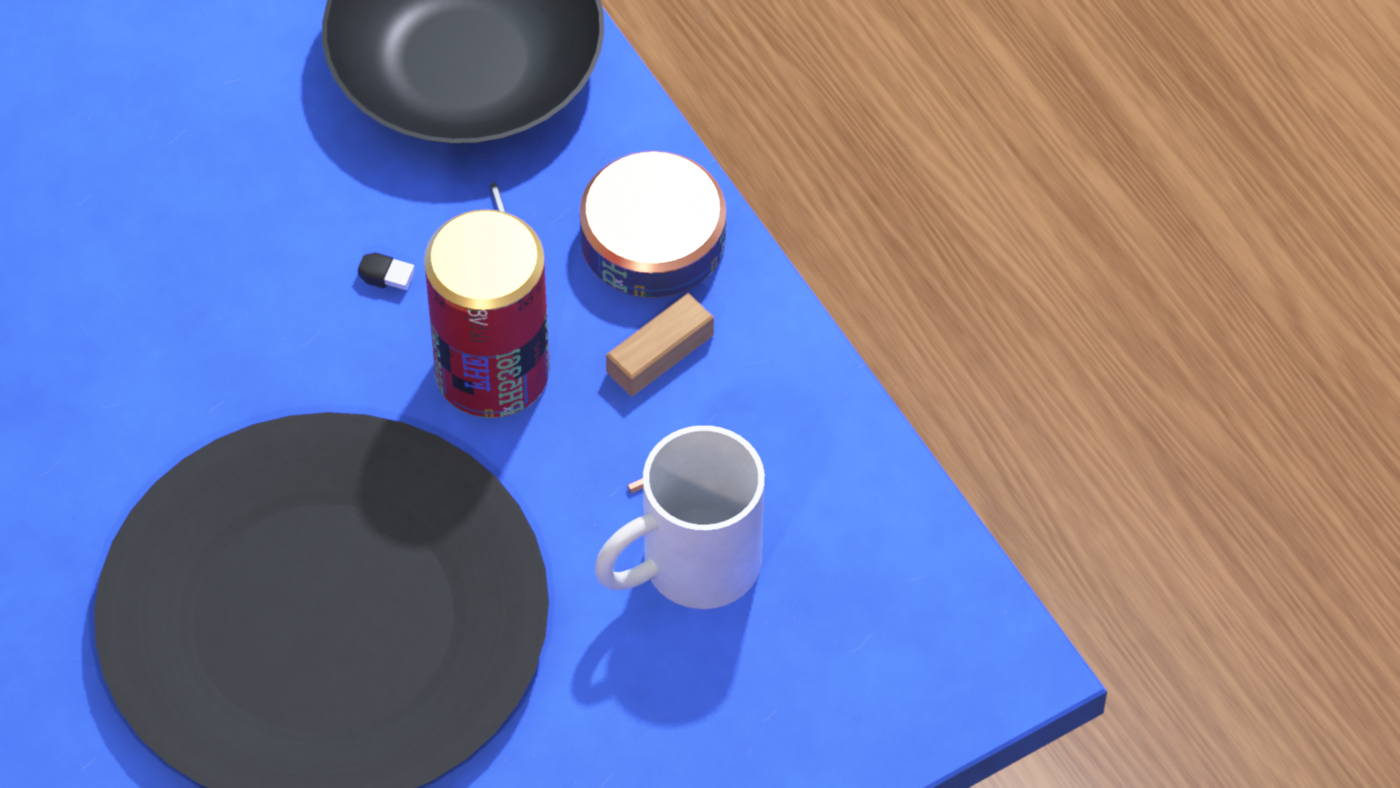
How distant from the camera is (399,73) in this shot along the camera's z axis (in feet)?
8.526

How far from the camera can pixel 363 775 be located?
7.683 feet

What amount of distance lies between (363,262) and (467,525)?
0.187 m

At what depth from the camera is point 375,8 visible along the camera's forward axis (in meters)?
2.612

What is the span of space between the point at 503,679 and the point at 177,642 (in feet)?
0.599

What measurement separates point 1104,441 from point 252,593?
102.6 cm

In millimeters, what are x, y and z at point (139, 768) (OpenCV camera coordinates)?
(-304, 203, 2359)

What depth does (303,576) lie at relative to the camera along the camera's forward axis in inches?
95.16

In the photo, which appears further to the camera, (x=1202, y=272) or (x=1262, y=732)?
(x=1202, y=272)

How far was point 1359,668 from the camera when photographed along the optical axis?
3.170 meters

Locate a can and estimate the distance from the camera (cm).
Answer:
(653,224), 250.4 cm

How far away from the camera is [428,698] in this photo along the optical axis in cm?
237.4

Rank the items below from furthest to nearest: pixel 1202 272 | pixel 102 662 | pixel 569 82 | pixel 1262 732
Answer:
pixel 1202 272 > pixel 1262 732 > pixel 569 82 > pixel 102 662

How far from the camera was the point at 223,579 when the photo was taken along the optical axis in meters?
2.416

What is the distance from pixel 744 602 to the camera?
2.414 meters

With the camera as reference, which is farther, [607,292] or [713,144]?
[713,144]

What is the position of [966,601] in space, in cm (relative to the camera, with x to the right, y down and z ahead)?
(14.8, 11.5, 241.4)

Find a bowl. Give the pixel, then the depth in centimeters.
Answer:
[462,62], 260.3 centimeters

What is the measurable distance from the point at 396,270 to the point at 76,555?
252 mm
